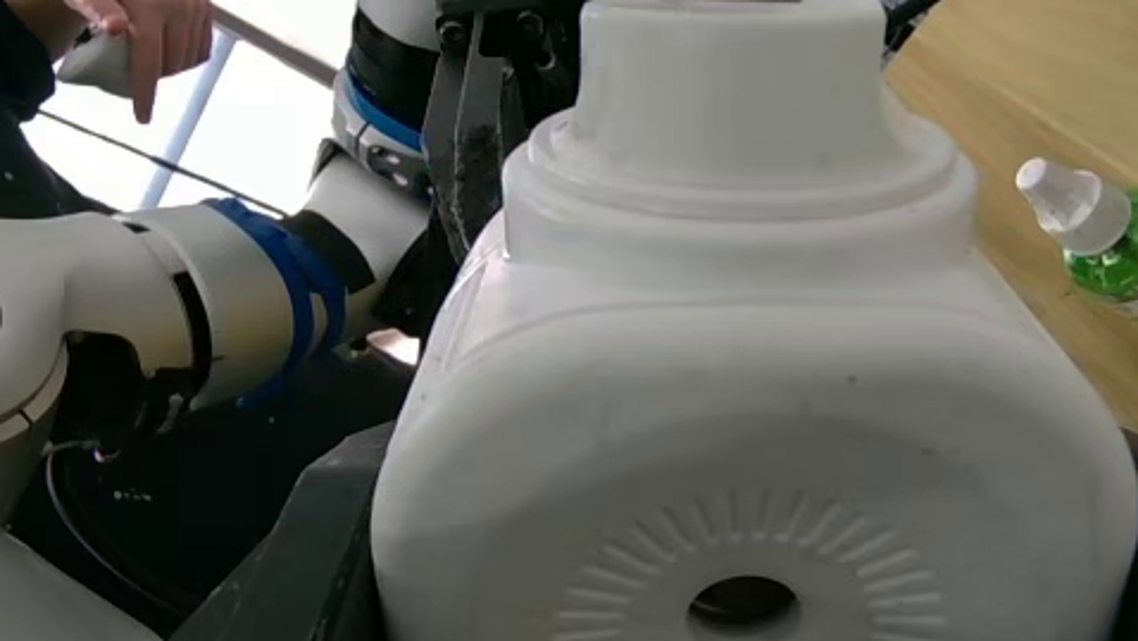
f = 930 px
Prompt: Thinking about their actual sizes, which is smaller, the white cap @ (1082, 208) or the bottle?
Response: the white cap

Prompt: Horizontal centring check: should the white cap @ (1082, 208) move left or right, with the camera held still?
Response: left

Prompt: Which lateral direction should the bottle be displaced in so that it is horizontally centred in the frame, the camera remaining stationary?
Response: left

